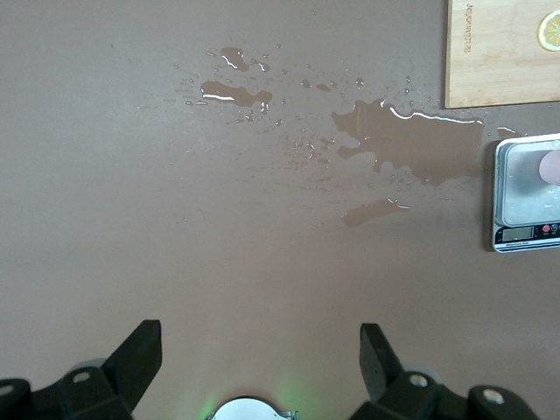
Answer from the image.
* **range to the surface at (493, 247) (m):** 0.611
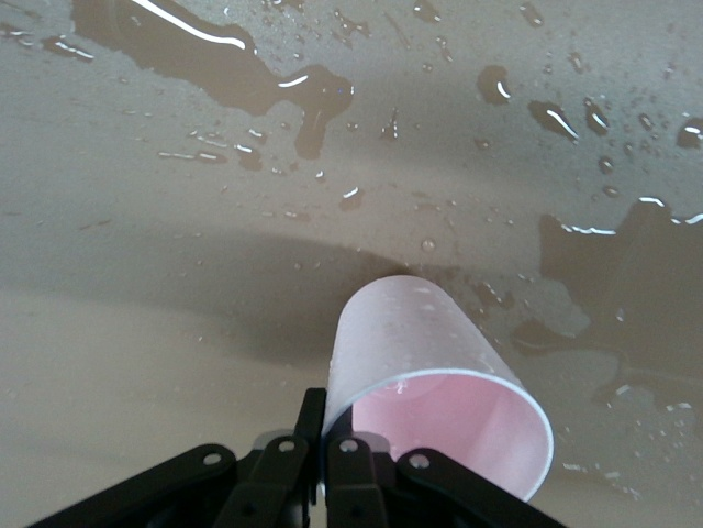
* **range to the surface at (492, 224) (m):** 0.204
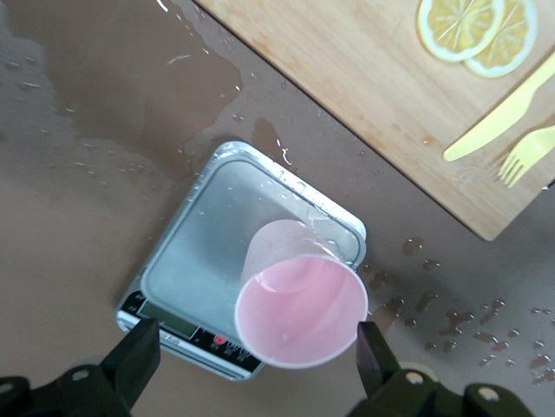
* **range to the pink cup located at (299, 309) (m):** 0.251
